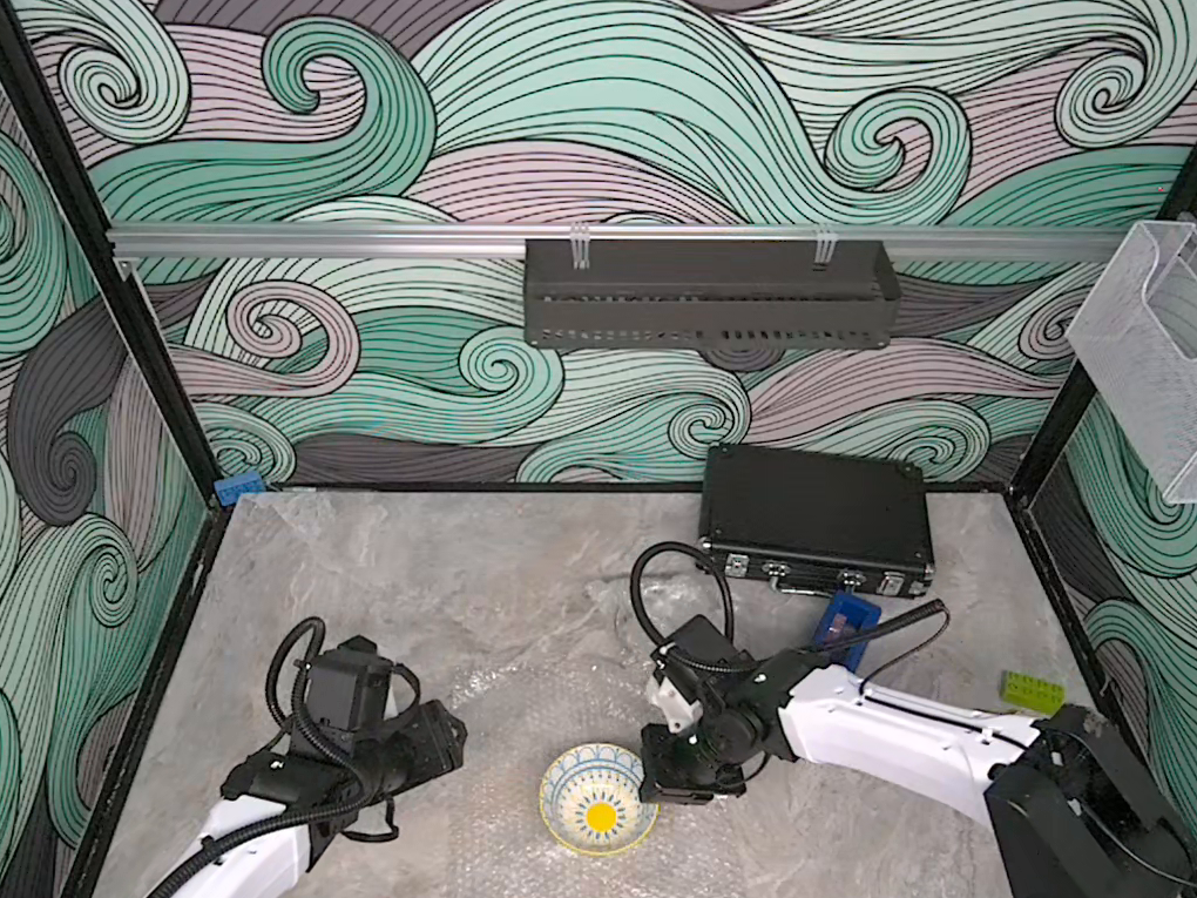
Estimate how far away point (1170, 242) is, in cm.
92.9
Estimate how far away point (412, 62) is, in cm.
85.0
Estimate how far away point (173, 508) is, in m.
1.179
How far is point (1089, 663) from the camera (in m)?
1.115
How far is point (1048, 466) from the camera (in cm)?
121.8
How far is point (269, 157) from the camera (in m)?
0.934
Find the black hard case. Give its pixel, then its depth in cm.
(806, 514), 115.8 cm
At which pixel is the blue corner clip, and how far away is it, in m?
(229, 491), 1.244 m
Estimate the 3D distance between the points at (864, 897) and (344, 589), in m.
0.720
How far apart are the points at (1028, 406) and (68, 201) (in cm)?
121.4
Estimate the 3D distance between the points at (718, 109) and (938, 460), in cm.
62.6
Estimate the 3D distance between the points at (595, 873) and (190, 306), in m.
0.833
